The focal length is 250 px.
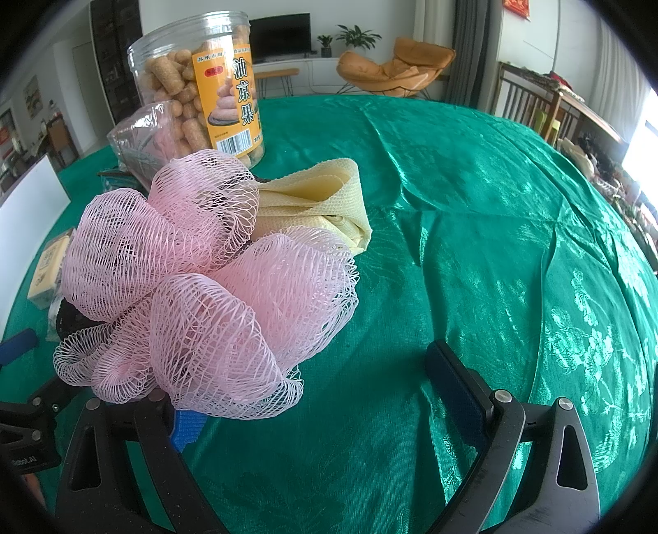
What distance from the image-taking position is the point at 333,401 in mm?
102

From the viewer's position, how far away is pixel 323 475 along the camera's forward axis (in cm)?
8.1

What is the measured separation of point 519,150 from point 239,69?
1.285ft

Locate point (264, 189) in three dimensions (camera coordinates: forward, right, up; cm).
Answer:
(11.9, -3.1, 4.1)

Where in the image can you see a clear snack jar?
(197, 82)

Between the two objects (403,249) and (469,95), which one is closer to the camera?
(403,249)

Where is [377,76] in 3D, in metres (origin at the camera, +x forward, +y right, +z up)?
(1.335, 0.350, 1.340)

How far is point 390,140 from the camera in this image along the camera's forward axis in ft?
0.83

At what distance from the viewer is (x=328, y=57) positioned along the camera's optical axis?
6.272 ft

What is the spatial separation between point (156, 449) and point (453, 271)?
165 mm

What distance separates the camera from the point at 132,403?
59 mm

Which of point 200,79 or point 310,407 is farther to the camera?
point 200,79

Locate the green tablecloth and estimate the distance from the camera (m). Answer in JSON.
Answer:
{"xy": [473, 230], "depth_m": 0.165}

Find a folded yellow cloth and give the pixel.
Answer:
[320,197]

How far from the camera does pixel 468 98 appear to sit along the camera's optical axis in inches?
66.44

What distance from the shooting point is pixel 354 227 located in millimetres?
112

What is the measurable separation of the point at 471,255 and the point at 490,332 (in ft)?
0.18

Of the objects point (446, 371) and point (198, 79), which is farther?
point (198, 79)

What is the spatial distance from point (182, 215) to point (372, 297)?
0.328 feet

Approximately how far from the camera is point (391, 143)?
24.7cm

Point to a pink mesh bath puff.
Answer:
[197,284]
